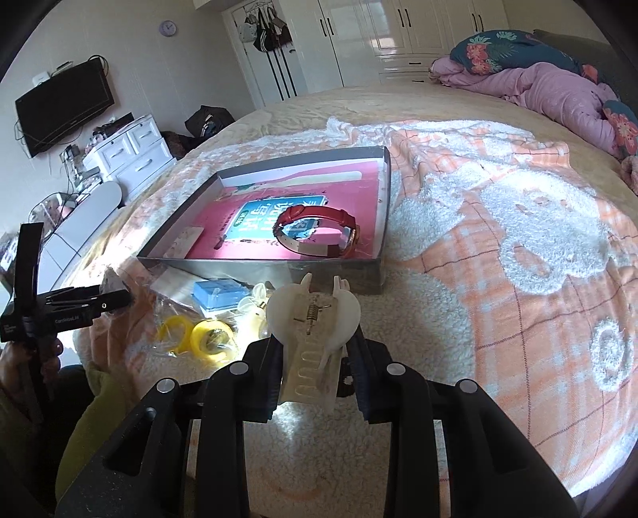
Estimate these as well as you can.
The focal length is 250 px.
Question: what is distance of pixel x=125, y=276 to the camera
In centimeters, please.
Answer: 28.9 cm from the camera.

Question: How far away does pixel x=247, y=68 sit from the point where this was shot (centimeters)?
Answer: It's roughly 251.5 cm from the lens.

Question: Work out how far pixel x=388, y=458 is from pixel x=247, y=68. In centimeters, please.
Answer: It comes to 383.5 cm.

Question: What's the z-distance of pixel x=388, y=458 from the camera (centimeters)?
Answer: 9.9 cm, roughly.

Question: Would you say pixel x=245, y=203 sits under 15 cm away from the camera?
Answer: no

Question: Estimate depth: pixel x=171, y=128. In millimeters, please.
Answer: 1727 mm or so.

